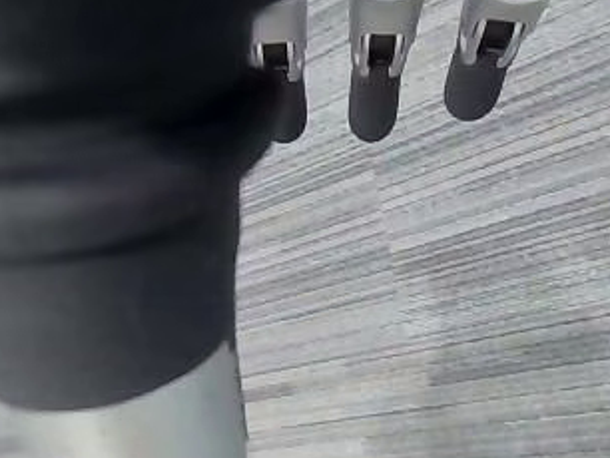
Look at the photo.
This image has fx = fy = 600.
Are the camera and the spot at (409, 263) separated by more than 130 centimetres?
No.
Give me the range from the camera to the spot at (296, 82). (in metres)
Its depth is about 0.142 metres.
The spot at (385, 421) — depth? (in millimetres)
Roughly 604 millimetres from the viewpoint.
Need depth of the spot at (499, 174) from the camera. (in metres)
Roughly 0.598 metres.
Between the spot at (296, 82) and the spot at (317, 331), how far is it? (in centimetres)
It comes to 54.0 centimetres.
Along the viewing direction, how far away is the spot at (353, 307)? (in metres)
0.645 metres, roughly.
